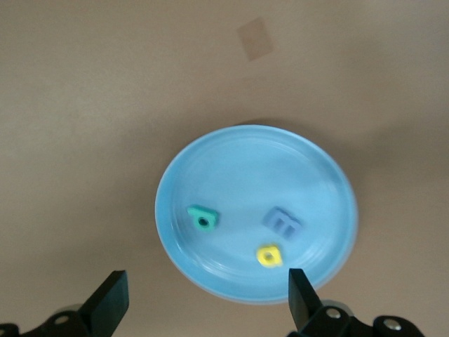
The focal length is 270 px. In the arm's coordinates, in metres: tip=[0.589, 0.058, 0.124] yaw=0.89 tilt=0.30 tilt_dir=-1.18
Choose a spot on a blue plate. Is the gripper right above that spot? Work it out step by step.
Blue plate: at (256, 203)
Where the gripper would land: (234, 189)
Gap right in the picture ≈ 0.023 m
Gap up in the picture ≈ -0.015 m
Picture right, in the arm's axes = (cos(yaw), sin(yaw)) = (cos(0.89), sin(0.89)) = (0.629, 0.777)
Picture up, in the arm's axes = (-sin(yaw), cos(yaw)) = (-0.777, 0.629)
Move = gap right × picture right + gap up × picture up = 0.023 × (0.629, 0.777) + (-0.015) × (-0.777, 0.629) = (0.026, 0.008) m
New position = tip + move = (0.589, 0.058) + (0.026, 0.008) = (0.615, 0.066) m
Length of the move = √(0.026² + 0.008²) = 0.027 m
Lined up (within 0.02 m)? 0.027 ≥ 0.02, so no
